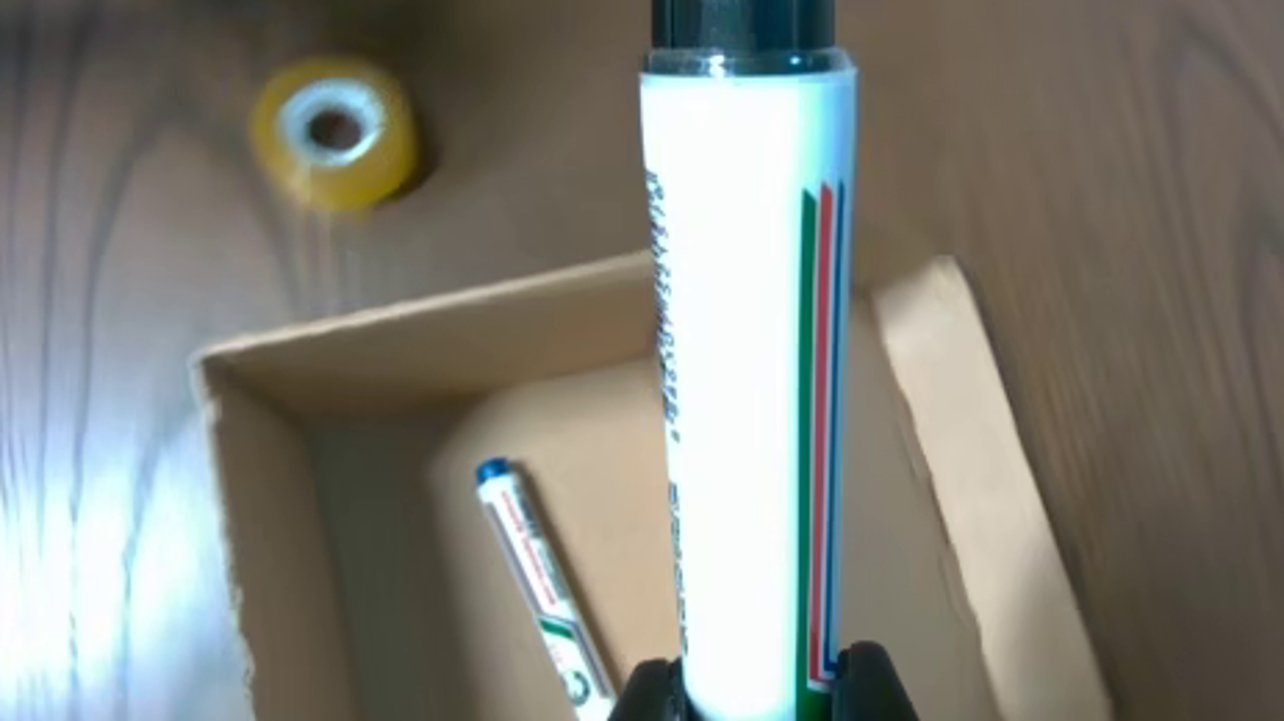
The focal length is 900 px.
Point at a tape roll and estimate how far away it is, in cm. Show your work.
Location: (331, 126)
Endpoints: (250, 134), (414, 134)
Span in pixels = 414 - 250 = 164 px
Physical span ≈ 5.9 cm
Depth = focal length · physical span / span in pixels = 900 · 5.9 / 164 = 32.4 cm
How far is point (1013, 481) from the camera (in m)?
0.358
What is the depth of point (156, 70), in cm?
35.0
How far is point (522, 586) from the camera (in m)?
0.326
